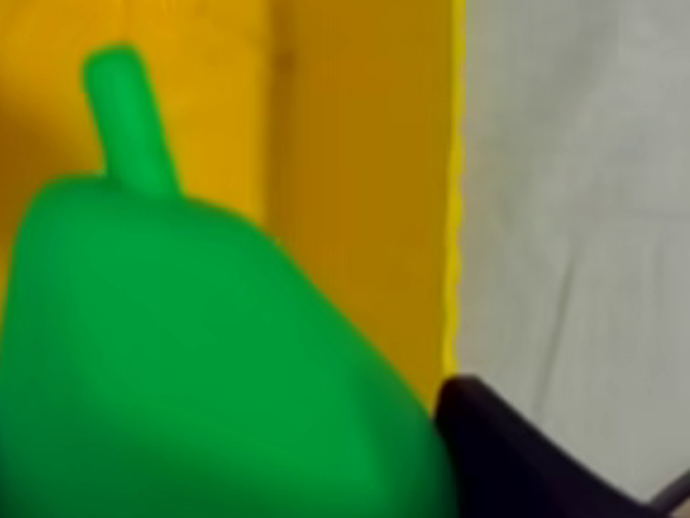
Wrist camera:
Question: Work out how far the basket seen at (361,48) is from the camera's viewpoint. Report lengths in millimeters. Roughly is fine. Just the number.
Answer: 295

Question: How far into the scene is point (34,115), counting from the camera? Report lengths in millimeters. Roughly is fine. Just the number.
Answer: 327

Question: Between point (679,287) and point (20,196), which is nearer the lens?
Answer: point (20,196)

